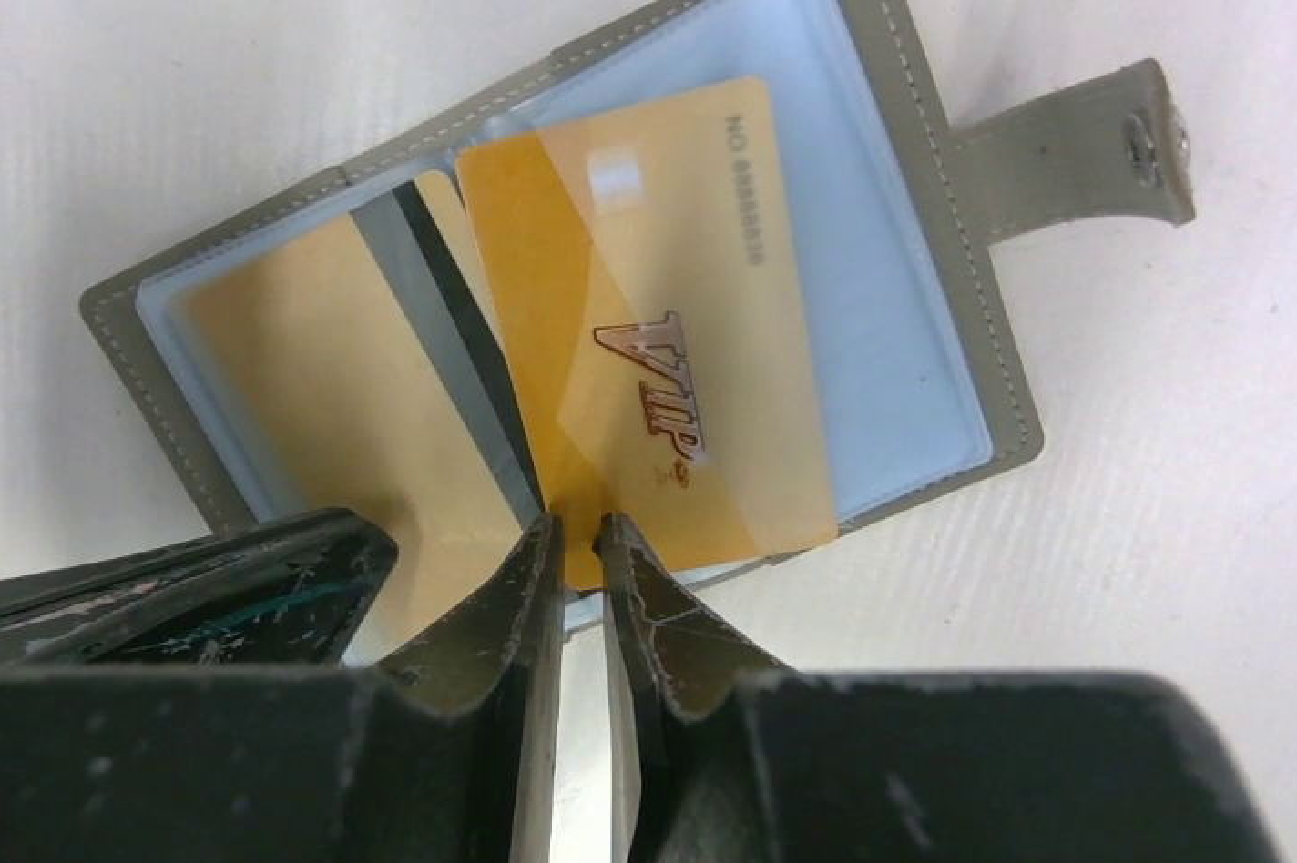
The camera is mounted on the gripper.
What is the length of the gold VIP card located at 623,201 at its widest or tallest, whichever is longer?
Approx. 8.4cm
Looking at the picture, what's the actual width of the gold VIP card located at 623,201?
Approx. 5.4cm
